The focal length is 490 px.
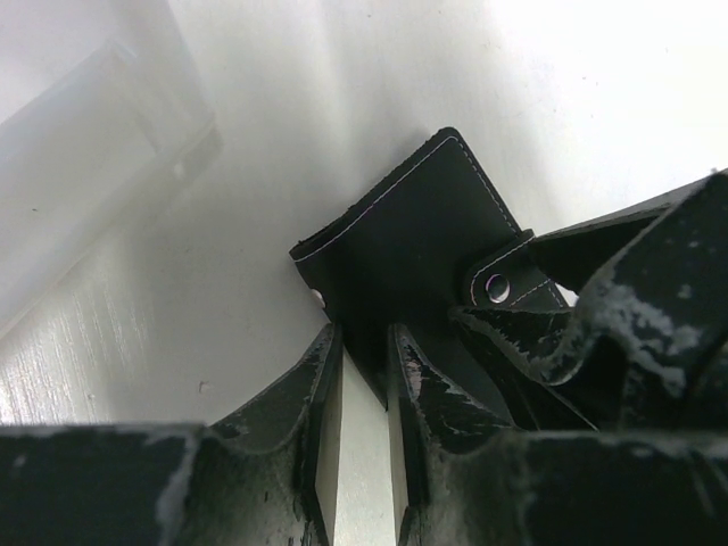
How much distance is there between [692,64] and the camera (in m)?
0.27

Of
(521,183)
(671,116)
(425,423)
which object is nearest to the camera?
(425,423)

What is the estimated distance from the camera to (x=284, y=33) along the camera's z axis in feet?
0.50

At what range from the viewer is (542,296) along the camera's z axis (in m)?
0.17

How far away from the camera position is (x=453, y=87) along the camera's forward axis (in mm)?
185

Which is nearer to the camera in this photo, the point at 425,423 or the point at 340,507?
the point at 425,423

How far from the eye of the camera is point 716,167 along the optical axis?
27.6 cm

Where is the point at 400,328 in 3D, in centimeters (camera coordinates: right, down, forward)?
(1.1, 1.6, 14.0)

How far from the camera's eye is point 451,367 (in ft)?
0.54

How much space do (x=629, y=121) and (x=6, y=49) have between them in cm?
24.8

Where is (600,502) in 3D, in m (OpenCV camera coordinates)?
(0.014, 0.014, 0.030)

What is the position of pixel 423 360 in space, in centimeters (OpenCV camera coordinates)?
(1.3, 1.9, 10.9)

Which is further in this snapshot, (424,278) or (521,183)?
(521,183)

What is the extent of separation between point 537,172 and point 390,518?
14.4 cm

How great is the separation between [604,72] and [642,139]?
1.54 inches

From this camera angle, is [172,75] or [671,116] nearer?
[172,75]

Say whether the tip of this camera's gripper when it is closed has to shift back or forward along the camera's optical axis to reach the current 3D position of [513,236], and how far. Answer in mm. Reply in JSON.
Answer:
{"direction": "forward", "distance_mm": 24}

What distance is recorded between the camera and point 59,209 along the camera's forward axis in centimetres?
12.1

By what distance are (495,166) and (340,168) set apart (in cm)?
6.8

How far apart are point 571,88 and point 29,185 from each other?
0.689ft

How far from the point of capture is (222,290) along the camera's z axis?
5.44 inches

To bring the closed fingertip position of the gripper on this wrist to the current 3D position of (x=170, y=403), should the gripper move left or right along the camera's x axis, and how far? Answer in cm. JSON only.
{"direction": "left", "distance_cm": 5.1}

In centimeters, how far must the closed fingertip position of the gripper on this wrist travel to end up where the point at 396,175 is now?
5.2

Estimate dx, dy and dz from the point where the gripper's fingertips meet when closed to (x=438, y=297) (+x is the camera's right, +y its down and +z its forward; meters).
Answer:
(0.024, -0.011, 0.013)

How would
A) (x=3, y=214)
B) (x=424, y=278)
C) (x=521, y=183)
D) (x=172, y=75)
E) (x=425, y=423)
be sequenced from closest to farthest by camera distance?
(x=425, y=423) → (x=3, y=214) → (x=172, y=75) → (x=424, y=278) → (x=521, y=183)

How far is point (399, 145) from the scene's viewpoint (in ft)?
0.56

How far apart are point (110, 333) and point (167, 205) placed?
1.43 inches
